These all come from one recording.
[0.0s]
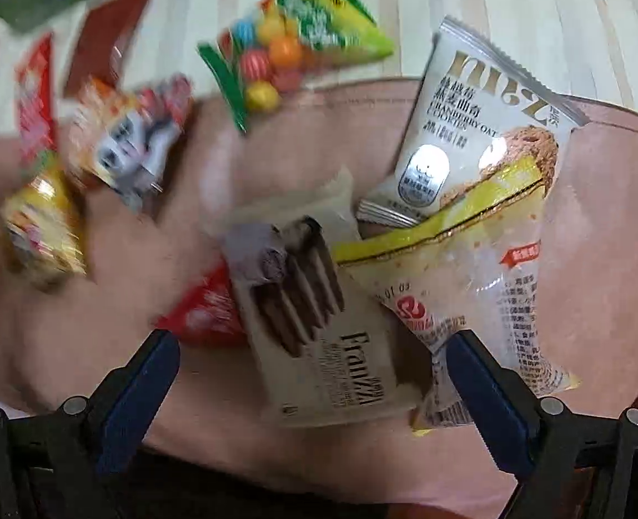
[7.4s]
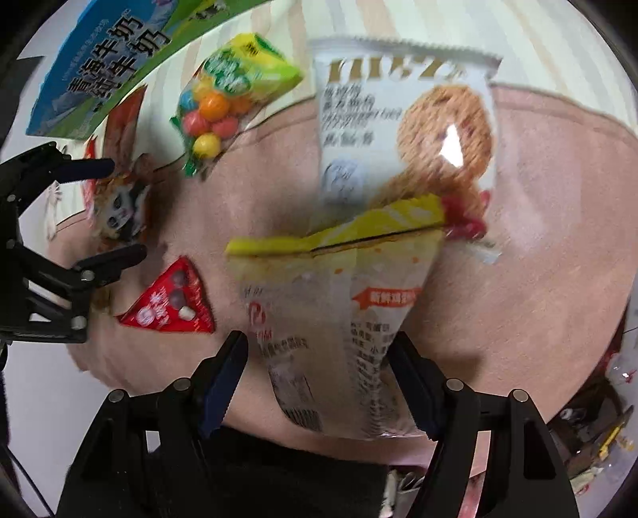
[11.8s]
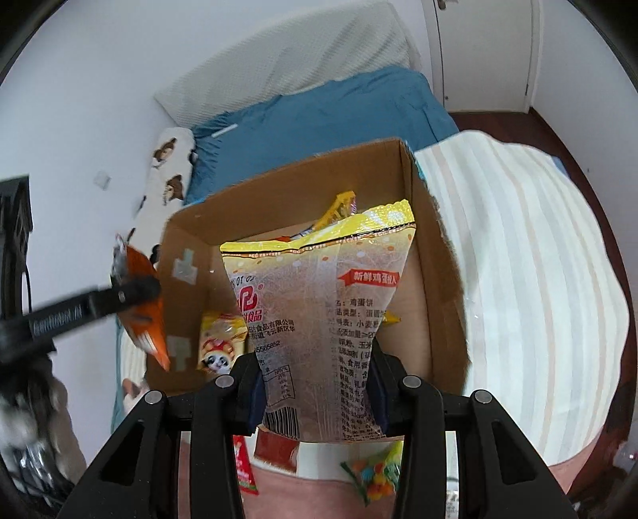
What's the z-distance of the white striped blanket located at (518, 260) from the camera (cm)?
23.2

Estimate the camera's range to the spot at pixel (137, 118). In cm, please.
107.5

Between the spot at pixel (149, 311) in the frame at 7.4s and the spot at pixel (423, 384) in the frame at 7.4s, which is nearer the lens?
spot at pixel (423, 384) in the frame at 7.4s

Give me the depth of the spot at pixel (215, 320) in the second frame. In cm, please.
17.4

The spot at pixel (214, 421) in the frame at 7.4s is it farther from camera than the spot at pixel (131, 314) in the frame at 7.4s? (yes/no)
No.

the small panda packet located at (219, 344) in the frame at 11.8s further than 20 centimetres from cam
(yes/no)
Yes.

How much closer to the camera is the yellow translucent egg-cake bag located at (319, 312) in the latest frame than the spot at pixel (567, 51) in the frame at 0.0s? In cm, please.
6.1

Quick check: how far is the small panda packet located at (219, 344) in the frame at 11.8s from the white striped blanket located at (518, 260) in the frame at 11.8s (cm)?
42.9

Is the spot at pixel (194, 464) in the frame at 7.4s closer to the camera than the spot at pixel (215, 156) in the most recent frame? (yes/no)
Yes.

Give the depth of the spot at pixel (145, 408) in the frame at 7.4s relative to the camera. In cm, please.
6.1

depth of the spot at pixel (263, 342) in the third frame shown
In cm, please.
9.3

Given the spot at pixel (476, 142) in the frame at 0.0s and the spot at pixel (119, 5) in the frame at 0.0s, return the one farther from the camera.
spot at pixel (119, 5) in the frame at 0.0s

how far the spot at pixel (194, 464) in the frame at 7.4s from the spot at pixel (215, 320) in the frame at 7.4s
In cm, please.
14.2

